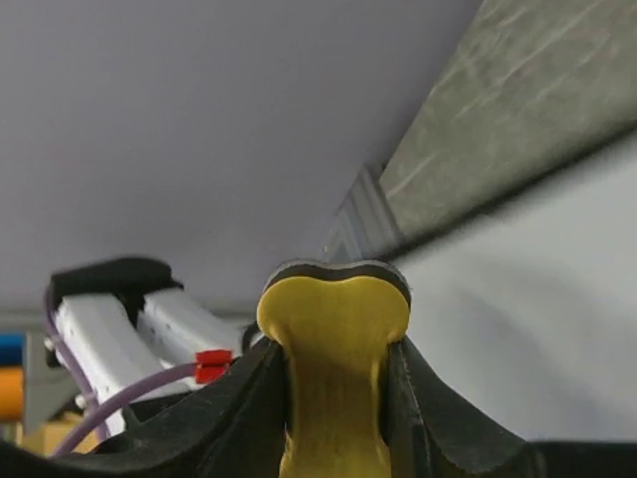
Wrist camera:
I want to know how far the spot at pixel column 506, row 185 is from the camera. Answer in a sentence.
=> The z-distance from the camera to the spot at pixel column 506, row 185 is 0.466 m.
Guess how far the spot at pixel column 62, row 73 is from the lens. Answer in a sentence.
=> Looking through the camera, the spot at pixel column 62, row 73 is about 0.523 m away.
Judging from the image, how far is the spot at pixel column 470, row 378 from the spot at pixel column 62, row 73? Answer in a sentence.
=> The estimated distance from the spot at pixel column 62, row 73 to the spot at pixel column 470, row 378 is 0.463 m.
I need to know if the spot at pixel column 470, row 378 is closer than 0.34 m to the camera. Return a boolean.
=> False
